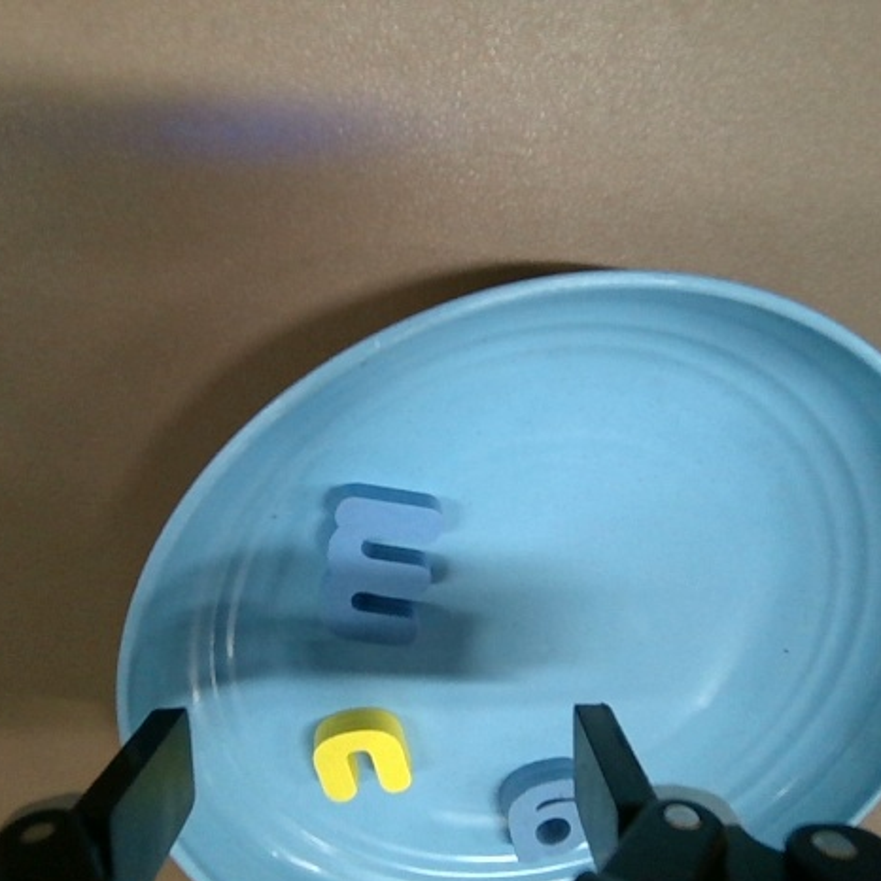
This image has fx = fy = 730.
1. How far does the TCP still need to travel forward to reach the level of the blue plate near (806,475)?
16 mm
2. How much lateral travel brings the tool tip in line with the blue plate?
Right by 101 mm
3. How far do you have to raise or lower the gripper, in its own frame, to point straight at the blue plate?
Up by 54 mm
